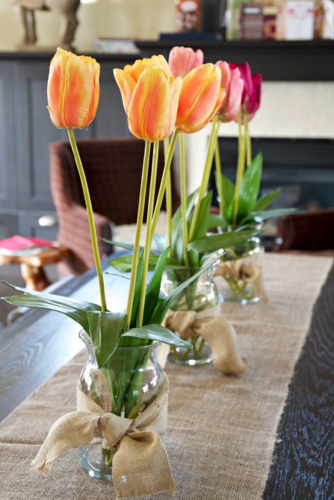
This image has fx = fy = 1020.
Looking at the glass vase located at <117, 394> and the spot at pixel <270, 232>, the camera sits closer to the glass vase located at <117, 394>.
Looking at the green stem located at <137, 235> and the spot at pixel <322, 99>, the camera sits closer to the green stem located at <137, 235>.
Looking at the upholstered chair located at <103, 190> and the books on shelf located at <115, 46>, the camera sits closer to the upholstered chair.
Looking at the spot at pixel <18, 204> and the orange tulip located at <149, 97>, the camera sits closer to the orange tulip located at <149, 97>.
